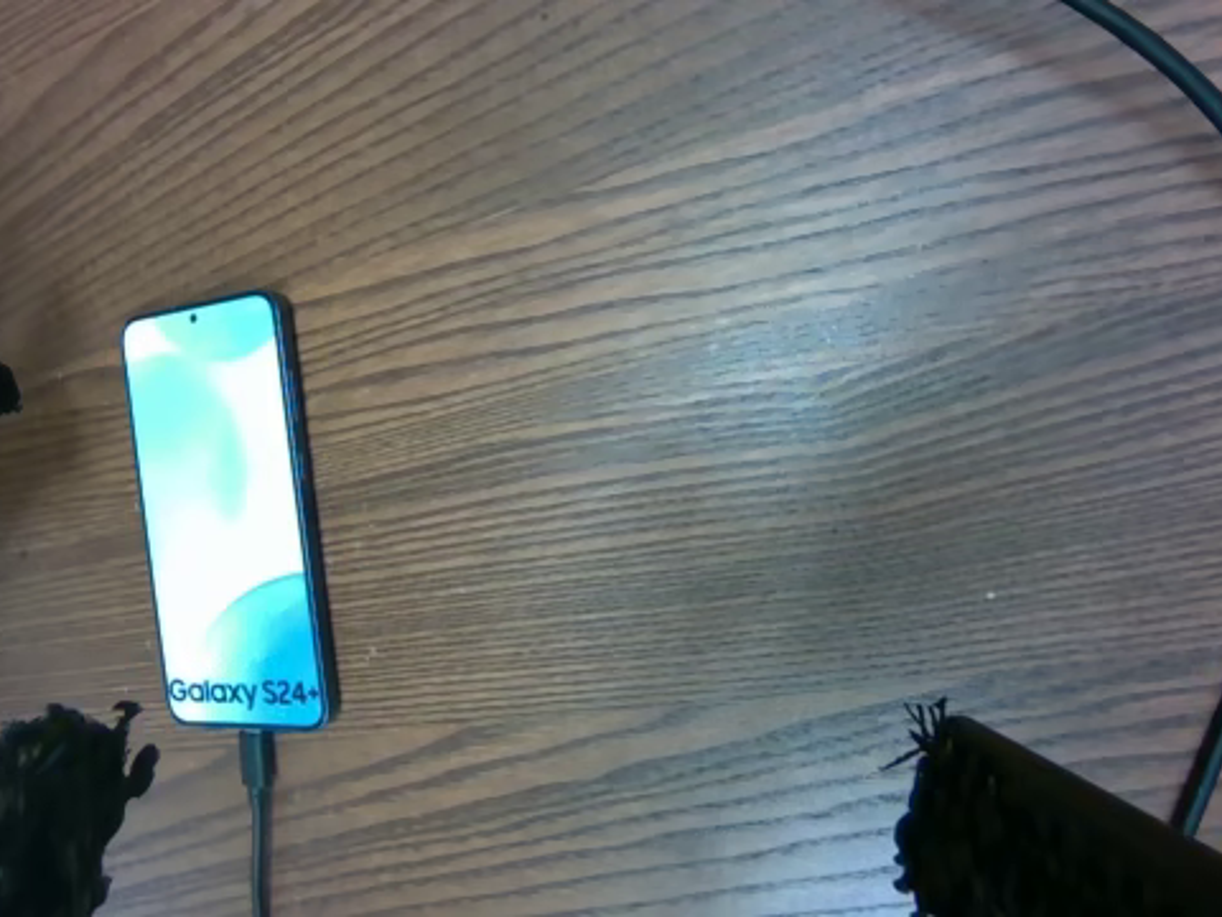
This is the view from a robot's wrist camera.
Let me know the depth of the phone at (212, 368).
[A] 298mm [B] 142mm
A
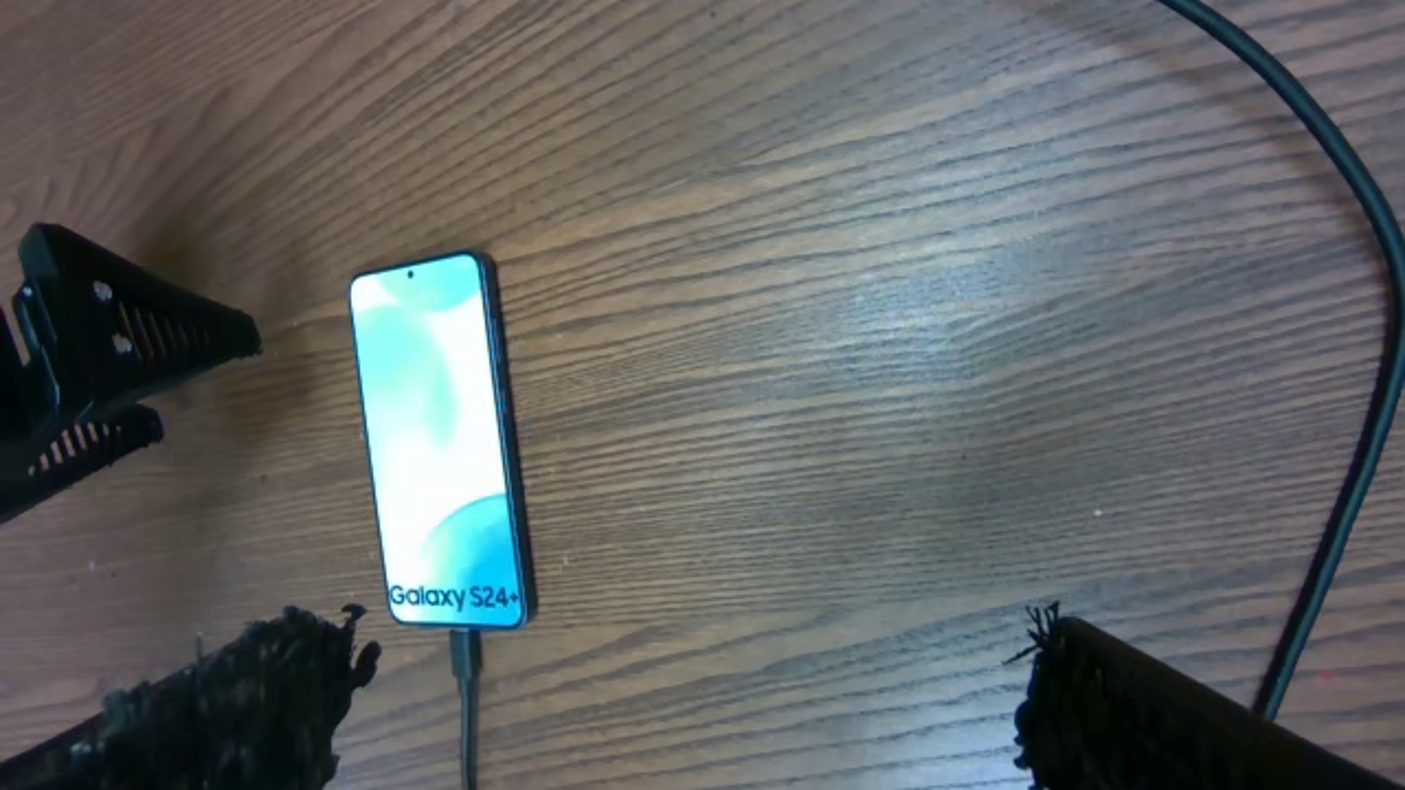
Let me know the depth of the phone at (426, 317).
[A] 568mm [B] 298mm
B
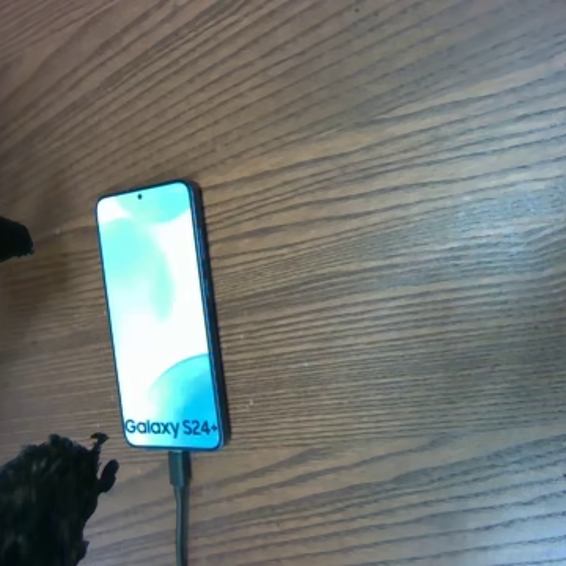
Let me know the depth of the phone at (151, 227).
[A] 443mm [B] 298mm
B
